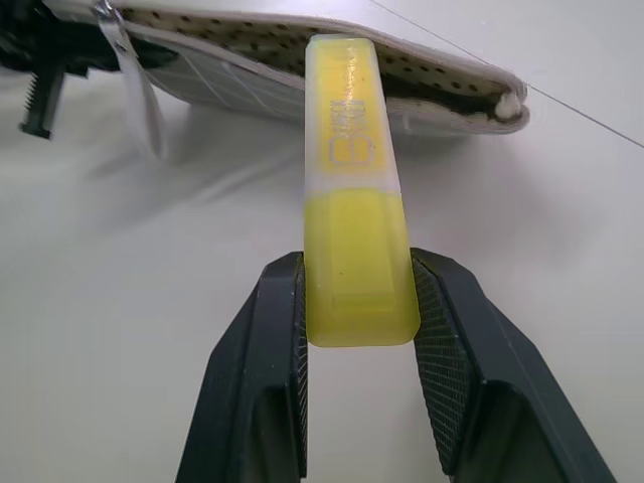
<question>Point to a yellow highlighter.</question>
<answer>(348, 201)</answer>
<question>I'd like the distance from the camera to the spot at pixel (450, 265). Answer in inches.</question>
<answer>3.2in, roughly.</answer>
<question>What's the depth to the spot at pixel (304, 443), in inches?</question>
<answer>Estimated at 2.6in.</answer>
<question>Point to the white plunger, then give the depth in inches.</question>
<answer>I'd need a view that shows the white plunger, and this one doesn't.</answer>
